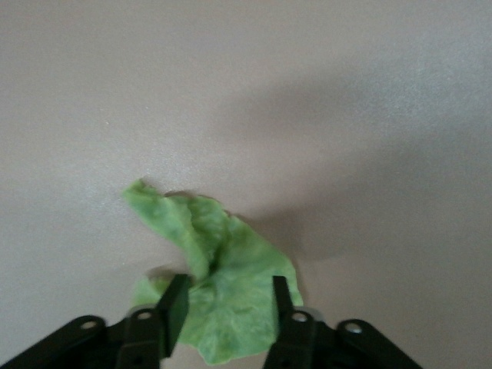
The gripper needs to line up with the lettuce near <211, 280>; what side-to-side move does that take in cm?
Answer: left 1.5 centimetres
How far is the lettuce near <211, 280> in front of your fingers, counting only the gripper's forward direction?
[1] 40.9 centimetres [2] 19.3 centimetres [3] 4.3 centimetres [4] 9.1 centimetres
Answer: 3
